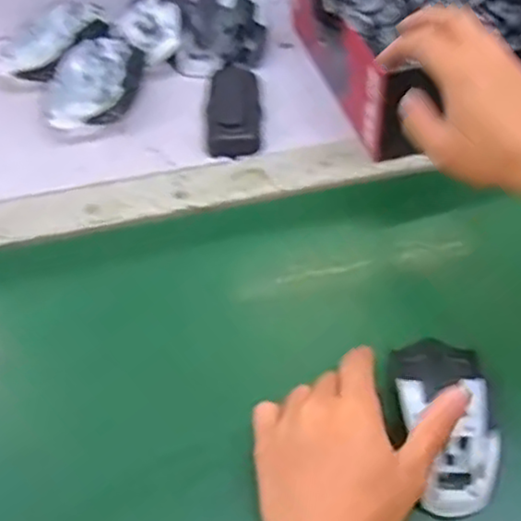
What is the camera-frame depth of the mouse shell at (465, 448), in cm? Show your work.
Opposite edges: (427, 338), (471, 516)
Real size across the line of sight: about 11.3 cm
Apparent size = sqrt((471 - 427)^2 + (516 - 338)^2) = 183 px
Focal length: about 700 px
Distance = focal length * real size / apparent size = 700 * 11.3 / 183 = 43.2 cm
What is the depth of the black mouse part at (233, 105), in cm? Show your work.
Opposite edges: (233, 64), (233, 158)
Real size across the line of sight: about 8.5 cm
Apparent size = 158 - 64 = 94 px
Distance = focal length * real size / apparent size = 700 * 8.5 / 94 = 63.3 cm
